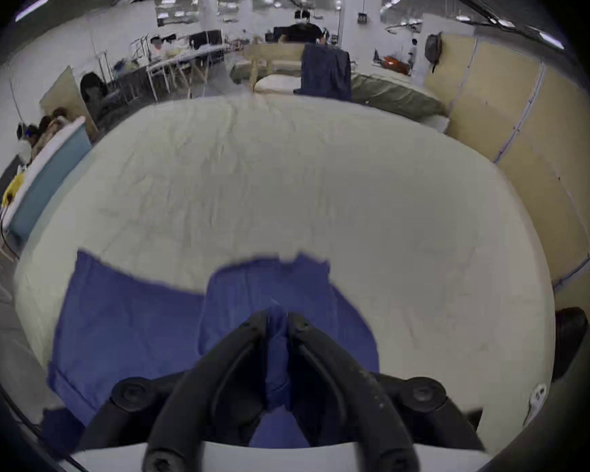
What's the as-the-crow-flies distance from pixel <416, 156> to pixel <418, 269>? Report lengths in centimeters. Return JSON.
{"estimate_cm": 37.5}

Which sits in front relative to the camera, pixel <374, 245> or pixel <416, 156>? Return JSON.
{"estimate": "pixel <374, 245>"}

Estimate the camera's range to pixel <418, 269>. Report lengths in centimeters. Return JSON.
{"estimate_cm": 28.3}

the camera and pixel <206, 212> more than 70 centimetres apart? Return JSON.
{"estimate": false}

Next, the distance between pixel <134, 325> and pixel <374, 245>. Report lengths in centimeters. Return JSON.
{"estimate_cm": 39.7}

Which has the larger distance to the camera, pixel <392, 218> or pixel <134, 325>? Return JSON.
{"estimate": "pixel <392, 218>"}

